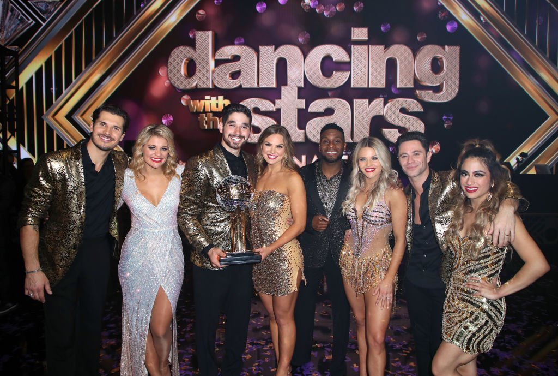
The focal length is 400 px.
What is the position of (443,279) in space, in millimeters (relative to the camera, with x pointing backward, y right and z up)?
(-2324, 946, -527)

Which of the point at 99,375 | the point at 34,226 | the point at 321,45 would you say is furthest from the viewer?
the point at 321,45

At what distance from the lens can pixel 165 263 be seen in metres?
2.48

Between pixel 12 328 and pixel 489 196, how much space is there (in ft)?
14.0

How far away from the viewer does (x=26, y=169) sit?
242 inches

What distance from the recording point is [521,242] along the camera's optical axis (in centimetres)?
194

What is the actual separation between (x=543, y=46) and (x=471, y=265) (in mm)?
6960

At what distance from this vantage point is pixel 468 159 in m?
2.14

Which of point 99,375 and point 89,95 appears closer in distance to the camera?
point 99,375

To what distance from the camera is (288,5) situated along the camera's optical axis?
7.05 m

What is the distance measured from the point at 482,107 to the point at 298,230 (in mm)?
5967

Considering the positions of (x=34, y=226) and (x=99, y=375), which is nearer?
(x=34, y=226)

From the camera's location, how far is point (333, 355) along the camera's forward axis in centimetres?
299

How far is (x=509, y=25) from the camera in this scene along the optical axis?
7102mm

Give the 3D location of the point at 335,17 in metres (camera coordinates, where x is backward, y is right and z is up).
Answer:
(-7.03, 0.99, 2.97)

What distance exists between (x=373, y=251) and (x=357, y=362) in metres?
1.18

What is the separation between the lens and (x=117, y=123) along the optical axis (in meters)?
2.53

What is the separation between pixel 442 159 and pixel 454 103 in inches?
39.5

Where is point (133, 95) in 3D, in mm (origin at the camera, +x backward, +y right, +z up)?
(-7262, -2621, 1656)

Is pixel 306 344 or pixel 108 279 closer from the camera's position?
pixel 108 279

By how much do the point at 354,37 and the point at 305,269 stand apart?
16.9ft

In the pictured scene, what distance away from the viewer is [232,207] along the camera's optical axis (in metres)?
2.42

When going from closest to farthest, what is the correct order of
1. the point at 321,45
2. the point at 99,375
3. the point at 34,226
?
1. the point at 34,226
2. the point at 99,375
3. the point at 321,45
